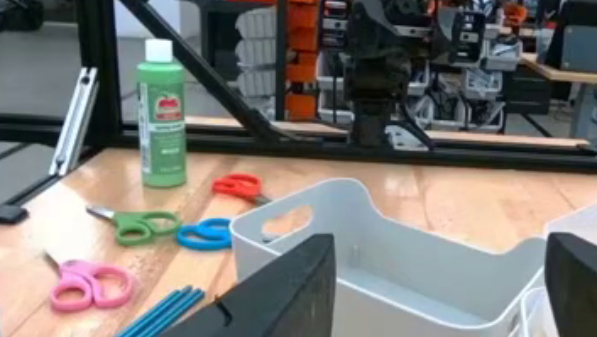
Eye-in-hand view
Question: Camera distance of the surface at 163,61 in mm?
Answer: 631

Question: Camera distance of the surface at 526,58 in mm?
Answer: 2240

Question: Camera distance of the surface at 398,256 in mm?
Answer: 447

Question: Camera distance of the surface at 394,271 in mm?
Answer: 451

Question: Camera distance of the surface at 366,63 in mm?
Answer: 707

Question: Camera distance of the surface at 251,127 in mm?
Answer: 764

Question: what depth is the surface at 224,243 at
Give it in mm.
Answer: 518

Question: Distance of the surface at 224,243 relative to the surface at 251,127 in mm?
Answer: 275

